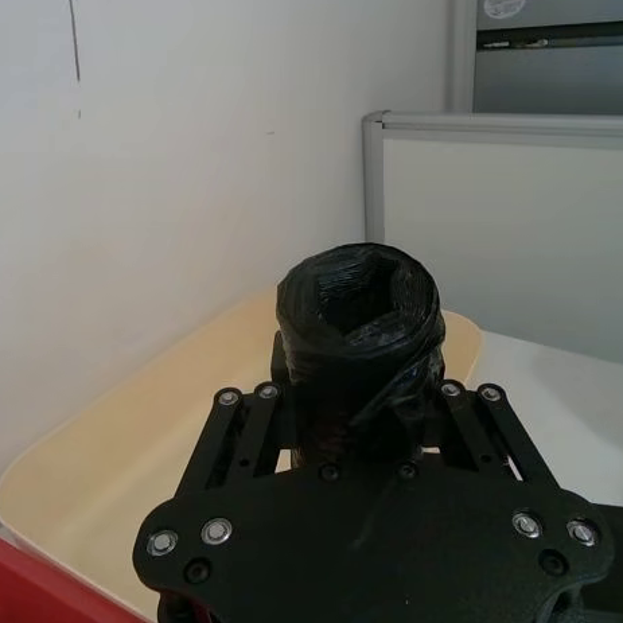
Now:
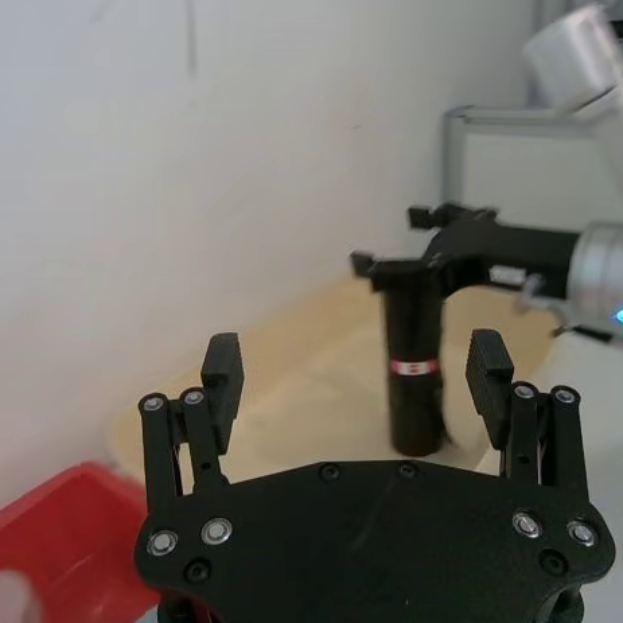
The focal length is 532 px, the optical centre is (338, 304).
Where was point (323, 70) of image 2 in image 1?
[230, 74]
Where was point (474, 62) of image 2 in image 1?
[389, 65]
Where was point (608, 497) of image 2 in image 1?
hidden
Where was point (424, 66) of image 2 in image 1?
[338, 69]
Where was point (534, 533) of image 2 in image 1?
on the gripper
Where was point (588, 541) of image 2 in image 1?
on the gripper
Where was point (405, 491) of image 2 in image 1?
on the gripper
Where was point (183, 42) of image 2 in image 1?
[65, 43]
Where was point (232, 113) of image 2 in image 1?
[128, 121]
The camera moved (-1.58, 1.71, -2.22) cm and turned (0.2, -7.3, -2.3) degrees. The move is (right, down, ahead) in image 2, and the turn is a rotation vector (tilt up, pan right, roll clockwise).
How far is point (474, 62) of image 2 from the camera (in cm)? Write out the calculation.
Same point in image 1: (389, 65)
Lens distortion: small
With the camera's turn undone = (389, 65) rotated by (-0.2, 7.3, 2.3) degrees = (468, 66)
Parallax in x = 468 - 474 = -6 px, too small to triangulate
Estimated depth ≈ 82.3 cm
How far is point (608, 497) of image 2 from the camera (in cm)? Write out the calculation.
Same point in image 1: hidden, so can't triangulate
Estimated depth ≈ 46.3 cm
